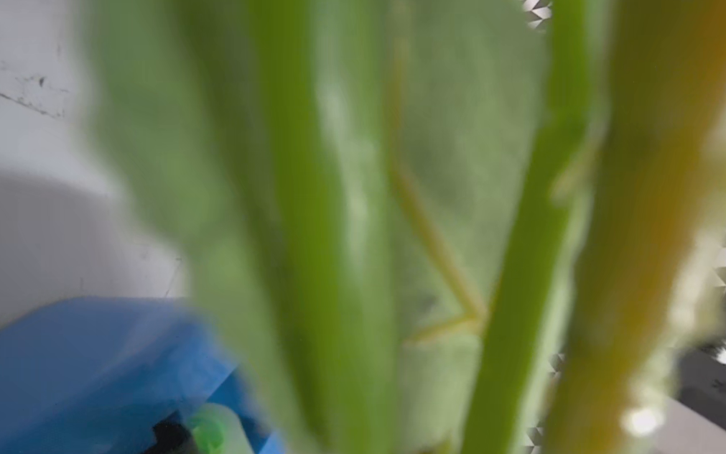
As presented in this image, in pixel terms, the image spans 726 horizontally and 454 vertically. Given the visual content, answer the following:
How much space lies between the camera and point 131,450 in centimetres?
9.7

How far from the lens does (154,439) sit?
0.101 meters

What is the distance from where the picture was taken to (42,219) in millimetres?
132

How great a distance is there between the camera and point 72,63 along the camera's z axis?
0.485 ft

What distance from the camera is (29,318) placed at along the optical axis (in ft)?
0.402

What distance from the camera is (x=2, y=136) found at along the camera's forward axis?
125 millimetres

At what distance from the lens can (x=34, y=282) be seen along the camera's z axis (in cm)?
12.8
